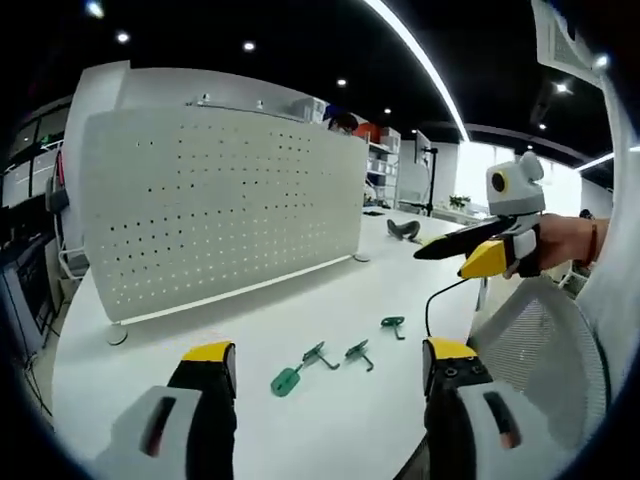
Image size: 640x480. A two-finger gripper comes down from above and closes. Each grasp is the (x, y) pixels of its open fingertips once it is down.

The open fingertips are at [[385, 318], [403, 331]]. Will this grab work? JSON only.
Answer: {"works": true}

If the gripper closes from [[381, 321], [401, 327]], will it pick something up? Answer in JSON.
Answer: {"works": false, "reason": "slips"}

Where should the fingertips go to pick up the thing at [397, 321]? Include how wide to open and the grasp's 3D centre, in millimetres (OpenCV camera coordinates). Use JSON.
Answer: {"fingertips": [[374, 325], [409, 323]], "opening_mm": 70, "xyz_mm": [122, 147, 353]}

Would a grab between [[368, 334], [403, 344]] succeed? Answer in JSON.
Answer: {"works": false, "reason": "misses"}

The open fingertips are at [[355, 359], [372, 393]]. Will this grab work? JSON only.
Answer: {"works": false, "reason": "misses"}

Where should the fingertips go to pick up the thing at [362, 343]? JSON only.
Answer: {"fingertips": [[356, 336], [356, 367]]}

